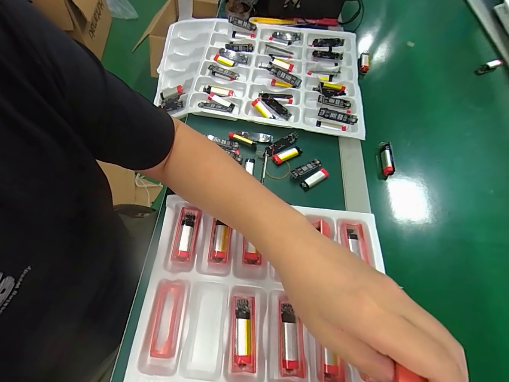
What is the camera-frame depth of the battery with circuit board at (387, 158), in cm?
46.4
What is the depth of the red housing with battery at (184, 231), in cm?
36.7
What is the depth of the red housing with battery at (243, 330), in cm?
30.9
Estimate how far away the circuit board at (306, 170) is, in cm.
43.5
